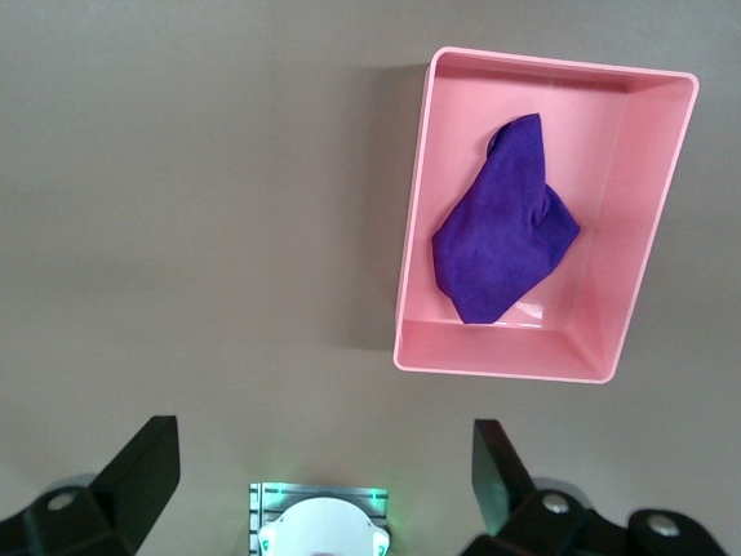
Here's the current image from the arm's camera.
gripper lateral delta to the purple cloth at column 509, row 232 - 17.6 cm right
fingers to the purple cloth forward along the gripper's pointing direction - 39.7 cm
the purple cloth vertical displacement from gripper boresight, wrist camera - 3.1 cm up
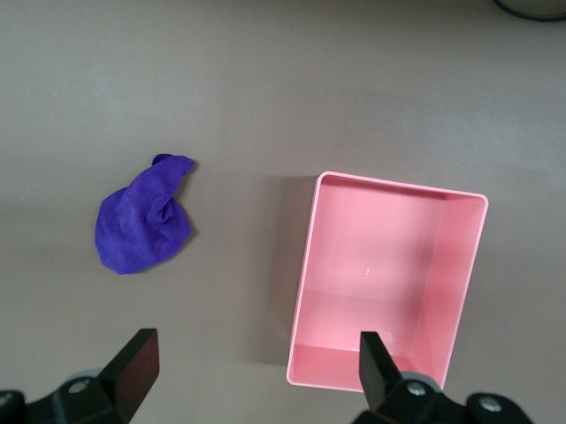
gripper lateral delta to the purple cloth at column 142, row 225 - 20.6 cm left
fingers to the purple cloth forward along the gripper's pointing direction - 36.8 cm
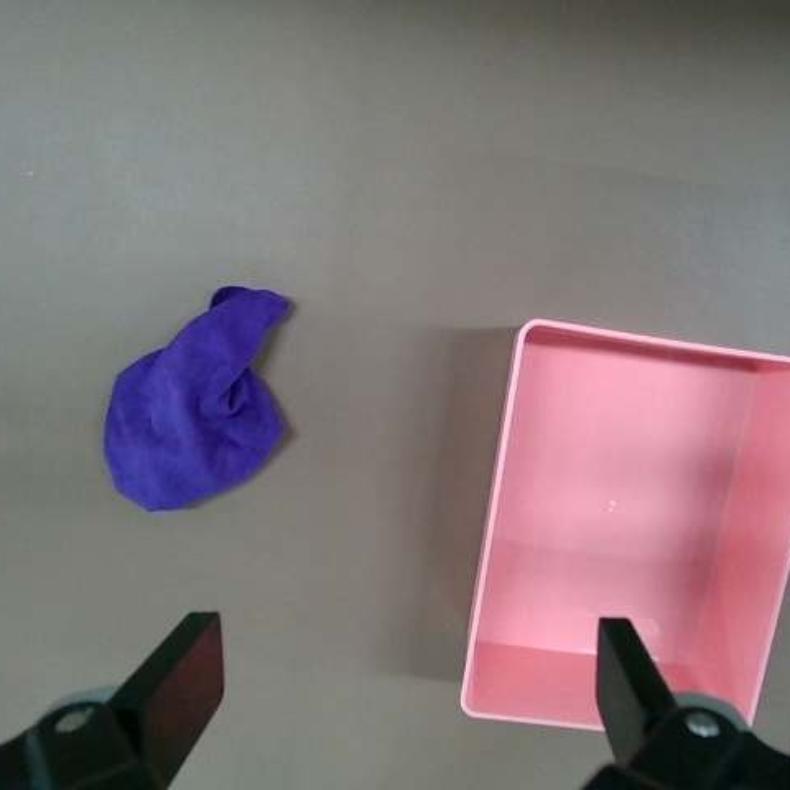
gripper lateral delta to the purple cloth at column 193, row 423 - 20.6 cm left
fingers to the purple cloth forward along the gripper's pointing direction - 36.8 cm
